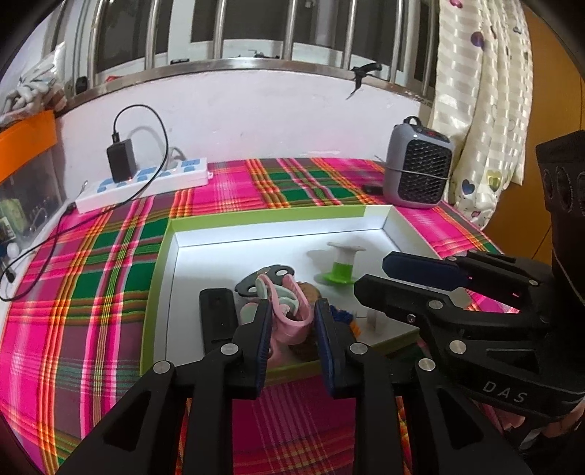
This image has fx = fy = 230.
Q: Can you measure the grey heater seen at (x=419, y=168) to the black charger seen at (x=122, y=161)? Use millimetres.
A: Approx. 462 millimetres
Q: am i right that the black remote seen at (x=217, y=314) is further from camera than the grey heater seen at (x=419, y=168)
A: No
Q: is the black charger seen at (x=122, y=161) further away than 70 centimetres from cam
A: No
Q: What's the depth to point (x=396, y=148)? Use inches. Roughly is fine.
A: Approx. 11 inches
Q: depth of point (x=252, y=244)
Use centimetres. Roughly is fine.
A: Approx. 22 centimetres
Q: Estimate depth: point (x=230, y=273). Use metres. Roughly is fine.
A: Approx. 0.19 metres
